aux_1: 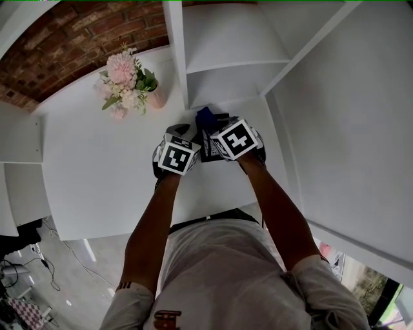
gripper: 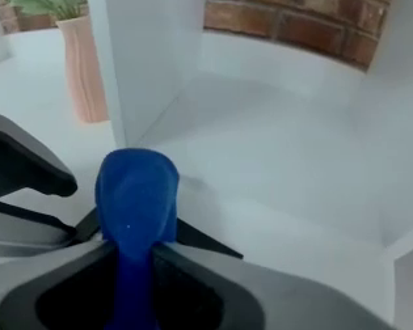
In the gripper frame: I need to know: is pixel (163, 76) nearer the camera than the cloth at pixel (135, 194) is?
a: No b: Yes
a: No
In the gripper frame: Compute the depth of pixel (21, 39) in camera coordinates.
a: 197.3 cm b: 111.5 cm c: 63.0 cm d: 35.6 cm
d: 35.6 cm
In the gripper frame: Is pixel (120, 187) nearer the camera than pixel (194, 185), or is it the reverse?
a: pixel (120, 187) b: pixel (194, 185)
a: pixel (120, 187)
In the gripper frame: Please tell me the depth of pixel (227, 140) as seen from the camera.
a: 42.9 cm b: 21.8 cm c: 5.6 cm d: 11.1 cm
b: 21.8 cm
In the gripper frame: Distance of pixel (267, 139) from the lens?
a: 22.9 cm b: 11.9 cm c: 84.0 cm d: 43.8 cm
a: 22.9 cm
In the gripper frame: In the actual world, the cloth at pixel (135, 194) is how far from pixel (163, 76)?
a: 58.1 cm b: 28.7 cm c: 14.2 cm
c: 14.2 cm
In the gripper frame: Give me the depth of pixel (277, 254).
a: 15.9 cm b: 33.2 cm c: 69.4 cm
a: 15.9 cm
